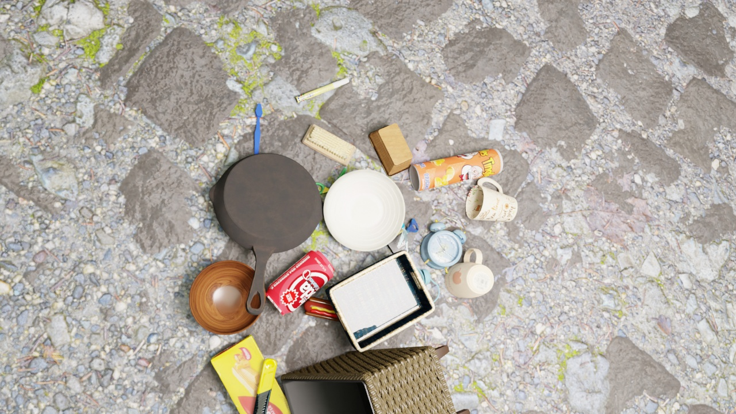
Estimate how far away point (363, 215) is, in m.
1.13
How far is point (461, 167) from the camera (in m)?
1.20
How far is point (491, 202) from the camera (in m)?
1.20
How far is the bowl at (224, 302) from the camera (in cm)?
107.6
